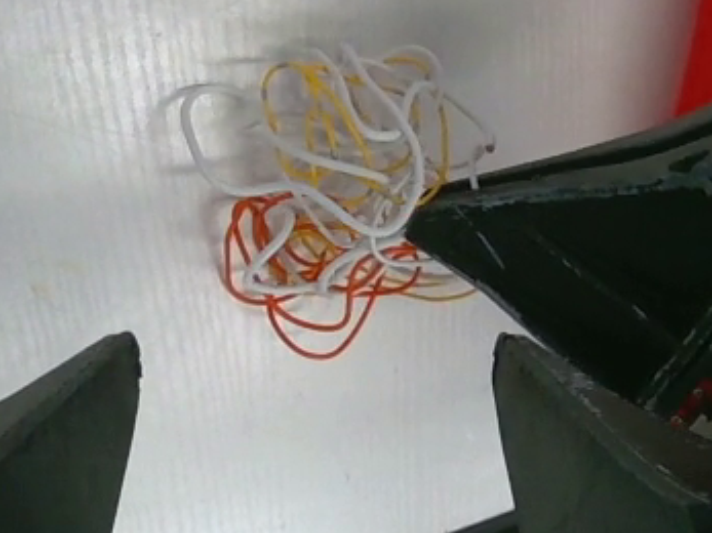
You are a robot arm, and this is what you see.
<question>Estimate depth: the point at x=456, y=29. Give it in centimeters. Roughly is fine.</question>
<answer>29 cm.</answer>
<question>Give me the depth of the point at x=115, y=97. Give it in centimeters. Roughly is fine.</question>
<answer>24 cm.</answer>
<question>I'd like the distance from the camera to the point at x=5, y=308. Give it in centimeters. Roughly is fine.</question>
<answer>24 cm.</answer>
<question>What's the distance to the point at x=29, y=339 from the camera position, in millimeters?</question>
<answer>242 mm.</answer>
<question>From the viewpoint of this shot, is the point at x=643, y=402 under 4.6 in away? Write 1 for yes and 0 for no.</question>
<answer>0</answer>
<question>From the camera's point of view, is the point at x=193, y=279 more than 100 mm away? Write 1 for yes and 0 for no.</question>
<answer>1</answer>
